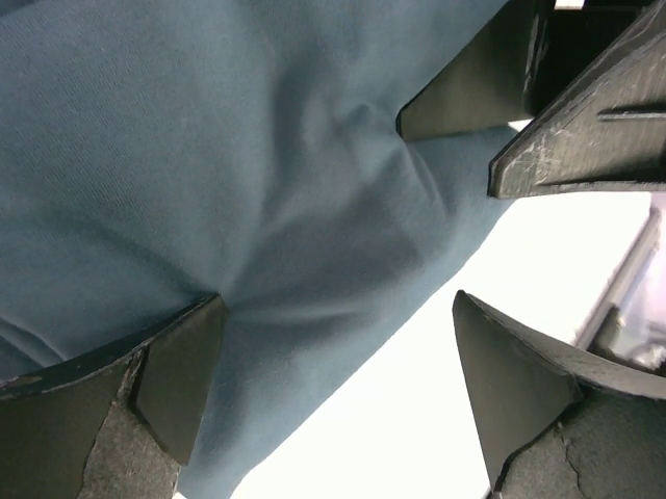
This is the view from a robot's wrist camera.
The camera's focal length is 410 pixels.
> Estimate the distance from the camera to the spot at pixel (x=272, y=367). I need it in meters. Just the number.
0.167
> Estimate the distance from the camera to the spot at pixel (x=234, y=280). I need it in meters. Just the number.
0.159
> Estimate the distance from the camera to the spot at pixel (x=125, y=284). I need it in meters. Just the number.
0.133
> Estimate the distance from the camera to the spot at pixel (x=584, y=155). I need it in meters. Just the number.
0.127
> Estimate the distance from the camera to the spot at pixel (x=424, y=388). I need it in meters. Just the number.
0.281
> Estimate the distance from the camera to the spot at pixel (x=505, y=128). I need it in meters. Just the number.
0.203
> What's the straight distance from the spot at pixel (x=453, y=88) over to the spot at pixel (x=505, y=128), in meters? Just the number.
0.039
